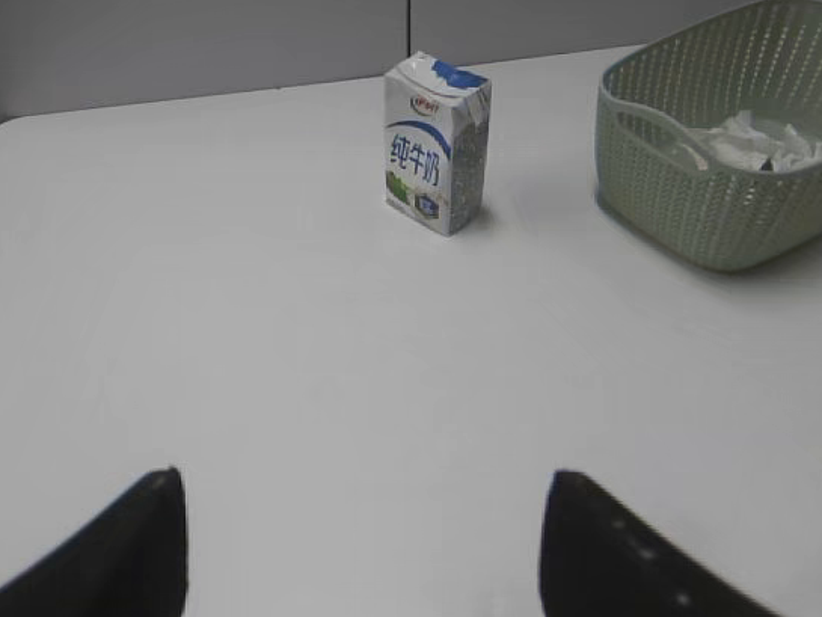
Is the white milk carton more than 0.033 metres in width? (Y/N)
Y

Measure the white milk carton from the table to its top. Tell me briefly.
As it sits, the white milk carton is 0.103 metres tall.

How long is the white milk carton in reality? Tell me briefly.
Judging from the image, the white milk carton is about 0.111 metres long.

